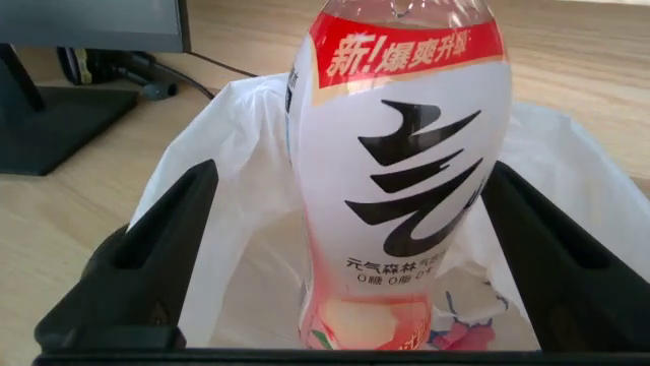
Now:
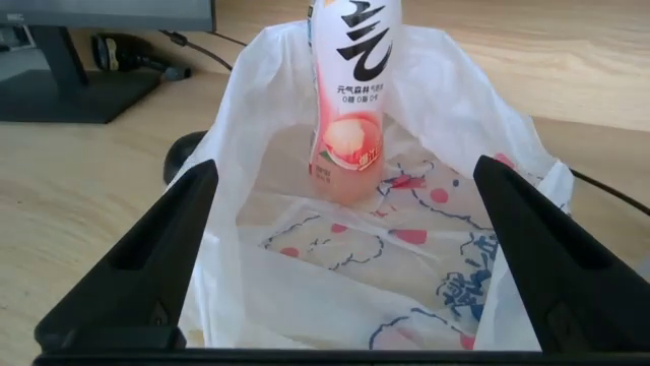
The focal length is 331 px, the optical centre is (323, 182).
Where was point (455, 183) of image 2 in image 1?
hidden
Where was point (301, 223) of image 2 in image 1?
out of view
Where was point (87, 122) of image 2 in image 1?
[19, 172]
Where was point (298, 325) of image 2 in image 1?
out of view
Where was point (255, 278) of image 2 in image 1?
out of view
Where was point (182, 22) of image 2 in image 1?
[144, 38]
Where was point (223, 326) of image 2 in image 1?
out of view
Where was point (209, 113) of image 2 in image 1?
hidden
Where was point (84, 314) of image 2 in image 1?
on the gripper
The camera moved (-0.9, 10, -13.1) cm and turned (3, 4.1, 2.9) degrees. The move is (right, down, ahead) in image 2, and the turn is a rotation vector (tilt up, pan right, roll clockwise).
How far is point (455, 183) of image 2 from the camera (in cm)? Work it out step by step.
Match in image 1: hidden, so can't triangulate
Estimated depth: about 31.6 cm
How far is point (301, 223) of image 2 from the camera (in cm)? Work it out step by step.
Match in image 1: out of view, so can't triangulate
Estimated depth: about 28.0 cm
